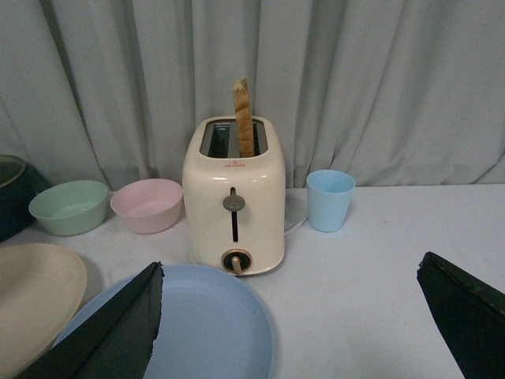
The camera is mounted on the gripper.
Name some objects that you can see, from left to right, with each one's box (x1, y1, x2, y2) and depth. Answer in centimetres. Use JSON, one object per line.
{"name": "beige plate", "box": [0, 244, 87, 379], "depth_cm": 41.8}
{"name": "gray curtain", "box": [0, 0, 505, 190], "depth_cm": 52.0}
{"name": "green bowl", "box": [28, 180, 108, 236], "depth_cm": 57.2}
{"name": "blue plate", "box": [55, 265, 275, 379], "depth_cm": 36.8}
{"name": "pink bowl", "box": [110, 178, 183, 234], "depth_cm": 57.8}
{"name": "cream toaster", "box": [182, 116, 286, 276], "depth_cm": 34.7}
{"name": "bread slice", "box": [233, 78, 255, 158], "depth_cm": 40.8}
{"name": "blue cup", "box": [307, 170, 356, 232], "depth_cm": 54.4}

